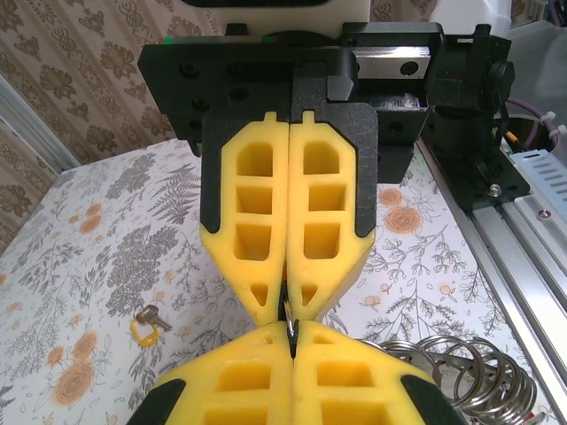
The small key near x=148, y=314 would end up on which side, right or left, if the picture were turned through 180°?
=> right
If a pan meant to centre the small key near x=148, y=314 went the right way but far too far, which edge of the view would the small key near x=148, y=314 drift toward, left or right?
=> right
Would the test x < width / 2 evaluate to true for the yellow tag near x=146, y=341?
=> yes
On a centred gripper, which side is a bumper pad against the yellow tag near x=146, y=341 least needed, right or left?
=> right
